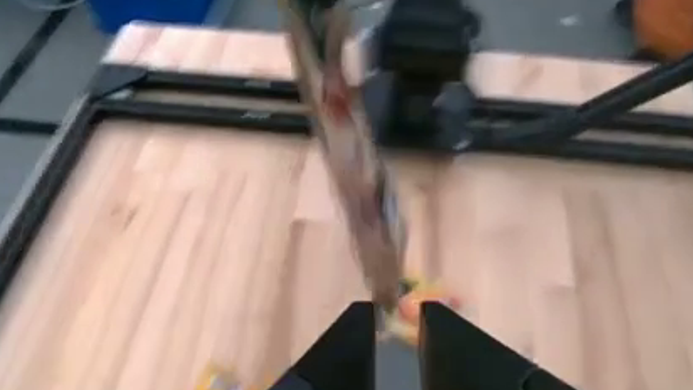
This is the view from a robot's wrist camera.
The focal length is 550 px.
Calculate the distance from the surface at (399, 142) to the surface at (429, 59). Use a full sentence. The surface at (399, 142) and the surface at (429, 59) sit about 11.4 centimetres from each other.
Calculate the distance from the surface at (190, 244) to the surface at (120, 22). Use a full sentence. The surface at (190, 244) and the surface at (120, 22) sit about 194.5 centimetres from each other.
Calculate the distance from the surface at (678, 7) to the surface at (571, 163). Use a full sentence. The surface at (678, 7) and the surface at (571, 163) sit about 170.6 centimetres from each other.
Give me the depth of the surface at (190, 244). Use a full sentence. The surface at (190, 244) is at a depth of 53.4 centimetres.
How far does the camera sit from the surface at (120, 22)? Use a full sentence. The surface at (120, 22) is at a depth of 218.4 centimetres.
The surface at (429, 59) — depth? Use a full sentence. The camera sees the surface at (429, 59) at a depth of 52.3 centimetres.
Depth estimate for the surface at (678, 7), please. Use a full sentence. The picture puts the surface at (678, 7) at a depth of 192.1 centimetres.
